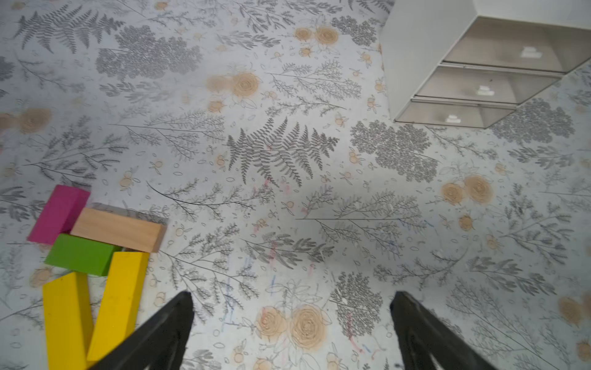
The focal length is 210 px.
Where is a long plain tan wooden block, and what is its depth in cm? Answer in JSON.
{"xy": [136, 234], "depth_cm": 23.2}
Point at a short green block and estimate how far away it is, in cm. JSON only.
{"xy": [81, 255], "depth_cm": 22.2}
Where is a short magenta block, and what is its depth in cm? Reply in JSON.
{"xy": [68, 198], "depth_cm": 23.8}
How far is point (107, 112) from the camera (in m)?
0.29
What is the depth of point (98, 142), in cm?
27.2
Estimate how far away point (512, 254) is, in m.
0.26
